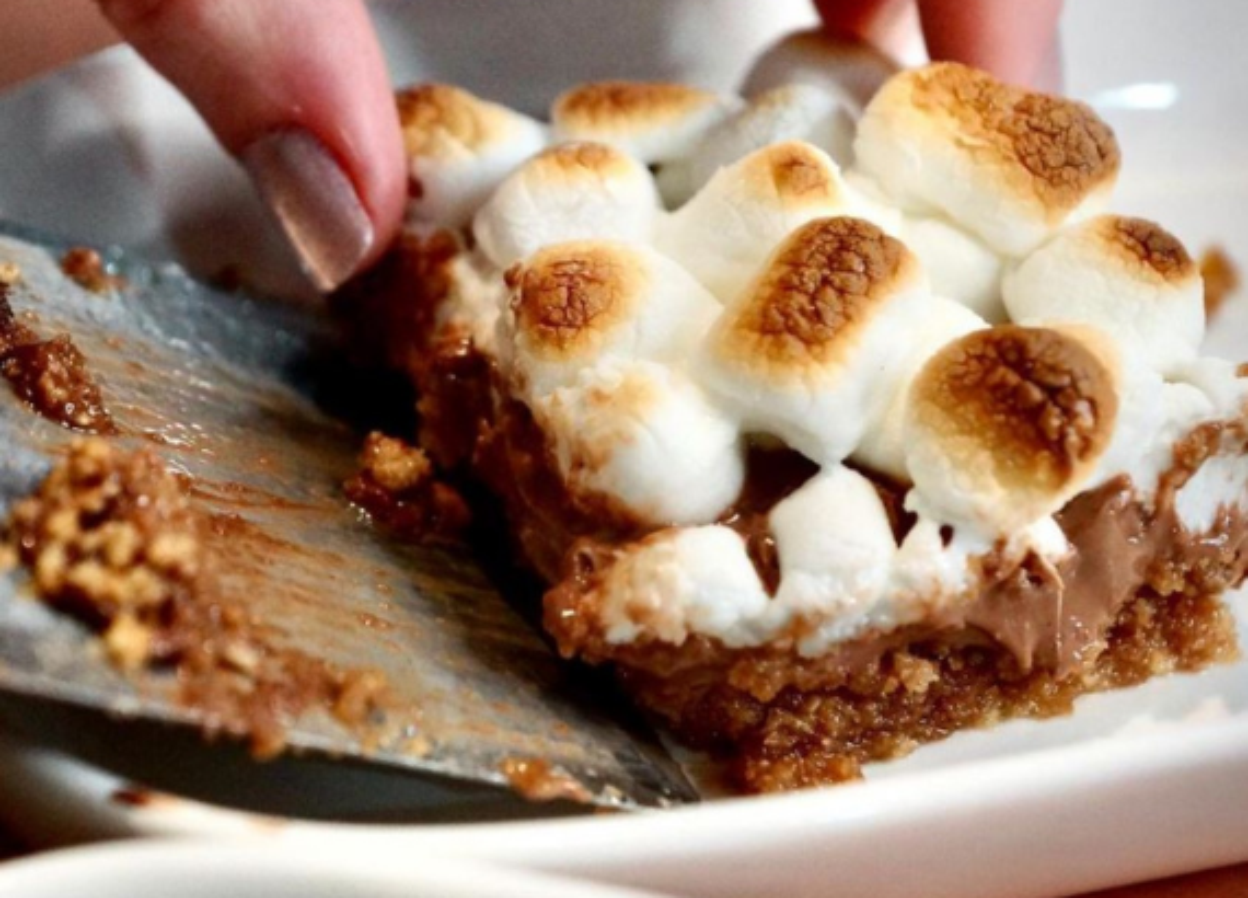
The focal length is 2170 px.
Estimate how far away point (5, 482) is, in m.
0.13
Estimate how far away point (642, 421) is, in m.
0.13
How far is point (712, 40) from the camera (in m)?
0.20
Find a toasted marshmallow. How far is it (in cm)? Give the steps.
Pixel: (986, 154)
Edge pixels: (859, 123), (1111, 187)
Span in pixels = √((1111 − 859)² + (187 − 123)²) = 260 px
Real span ≈ 1.8 cm
Depth = focal length × real span / span in pixels = 2170 × 1.8 / 260 = 15.0 cm
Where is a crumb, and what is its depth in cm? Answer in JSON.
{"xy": [406, 493], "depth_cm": 14.9}
